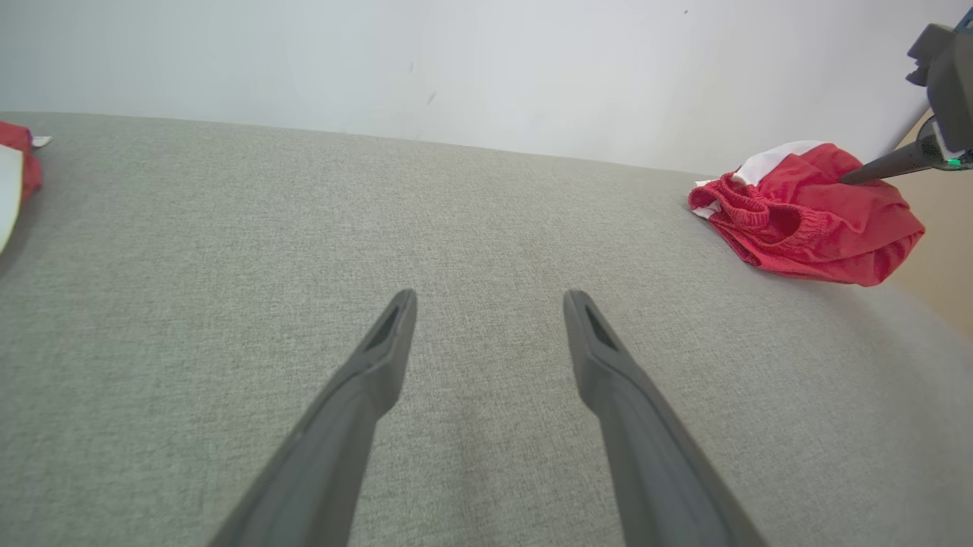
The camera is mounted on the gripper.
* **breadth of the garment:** 6 in.
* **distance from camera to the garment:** 12 in.
